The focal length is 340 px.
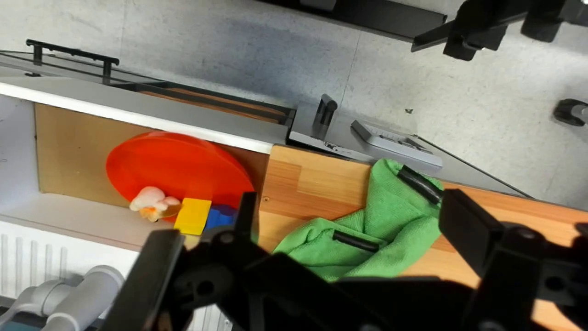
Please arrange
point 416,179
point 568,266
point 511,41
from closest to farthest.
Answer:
1. point 568,266
2. point 416,179
3. point 511,41

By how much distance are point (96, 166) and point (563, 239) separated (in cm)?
59.9

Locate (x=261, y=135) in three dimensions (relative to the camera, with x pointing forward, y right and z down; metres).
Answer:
(0.412, -0.042, -0.038)

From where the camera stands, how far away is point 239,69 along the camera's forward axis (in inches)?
38.17

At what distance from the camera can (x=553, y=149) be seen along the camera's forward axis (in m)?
0.966

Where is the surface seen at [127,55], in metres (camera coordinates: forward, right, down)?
(0.983, -0.492, -0.325)

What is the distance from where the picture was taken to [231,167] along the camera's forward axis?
1.389 feet

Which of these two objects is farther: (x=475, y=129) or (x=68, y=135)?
(x=475, y=129)

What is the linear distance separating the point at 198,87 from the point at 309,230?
29.86 inches

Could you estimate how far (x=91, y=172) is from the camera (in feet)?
1.614

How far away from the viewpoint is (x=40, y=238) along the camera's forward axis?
16.70 inches

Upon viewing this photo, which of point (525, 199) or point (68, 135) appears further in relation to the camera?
point (68, 135)

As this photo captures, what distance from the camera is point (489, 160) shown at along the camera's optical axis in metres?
0.990

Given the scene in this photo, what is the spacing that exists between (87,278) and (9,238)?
0.119 meters

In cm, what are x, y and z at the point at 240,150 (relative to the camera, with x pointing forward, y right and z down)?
(42.3, -6.9, -2.1)

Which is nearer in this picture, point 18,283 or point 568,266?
point 568,266

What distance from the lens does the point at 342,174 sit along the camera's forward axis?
367mm

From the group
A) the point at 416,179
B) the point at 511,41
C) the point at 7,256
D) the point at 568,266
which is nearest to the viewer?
the point at 568,266

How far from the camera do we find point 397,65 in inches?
36.97

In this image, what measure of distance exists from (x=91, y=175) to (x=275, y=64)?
23.90 inches

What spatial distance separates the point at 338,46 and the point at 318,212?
683 millimetres

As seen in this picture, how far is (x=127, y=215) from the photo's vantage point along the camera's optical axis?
479mm

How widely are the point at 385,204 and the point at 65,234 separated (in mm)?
391
